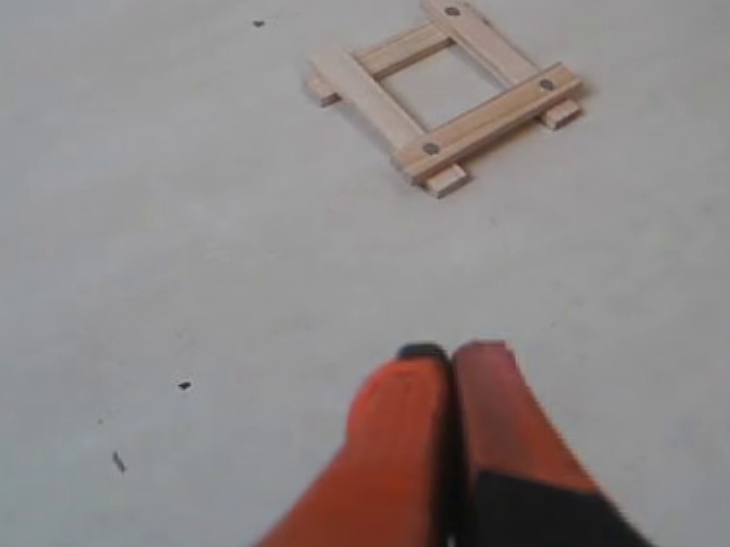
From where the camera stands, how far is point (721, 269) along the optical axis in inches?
16.22

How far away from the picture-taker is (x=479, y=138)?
445 millimetres

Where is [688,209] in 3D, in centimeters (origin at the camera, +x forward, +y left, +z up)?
(43.3, -15.1, 2.9)

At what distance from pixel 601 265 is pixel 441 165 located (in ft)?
0.285

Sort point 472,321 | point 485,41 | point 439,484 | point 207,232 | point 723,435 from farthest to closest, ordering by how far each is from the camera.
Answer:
1. point 485,41
2. point 207,232
3. point 472,321
4. point 723,435
5. point 439,484

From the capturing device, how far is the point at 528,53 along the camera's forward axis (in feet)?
1.644

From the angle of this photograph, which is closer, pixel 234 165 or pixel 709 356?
pixel 709 356

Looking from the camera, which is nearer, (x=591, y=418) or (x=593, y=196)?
(x=591, y=418)

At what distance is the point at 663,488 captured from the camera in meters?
0.354

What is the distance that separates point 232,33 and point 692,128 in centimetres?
24.9

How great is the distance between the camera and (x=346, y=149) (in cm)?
45.9

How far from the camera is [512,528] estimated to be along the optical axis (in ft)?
0.259

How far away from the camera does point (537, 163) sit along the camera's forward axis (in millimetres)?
452

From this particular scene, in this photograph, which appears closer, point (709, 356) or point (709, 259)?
point (709, 356)

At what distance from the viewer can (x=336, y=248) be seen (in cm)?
42.3

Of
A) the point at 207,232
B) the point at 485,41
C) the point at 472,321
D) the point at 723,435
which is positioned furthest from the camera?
the point at 485,41

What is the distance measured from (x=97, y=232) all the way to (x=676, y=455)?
259mm

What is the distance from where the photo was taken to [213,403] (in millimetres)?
380

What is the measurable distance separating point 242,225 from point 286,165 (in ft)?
0.132

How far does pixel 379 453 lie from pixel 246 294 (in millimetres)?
323

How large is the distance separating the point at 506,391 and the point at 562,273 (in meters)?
0.318

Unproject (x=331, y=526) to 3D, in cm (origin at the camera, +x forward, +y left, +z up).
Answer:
(7.9, 0.3, -2.0)

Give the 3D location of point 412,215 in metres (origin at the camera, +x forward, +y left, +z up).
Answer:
(0.433, -0.021, 0.026)
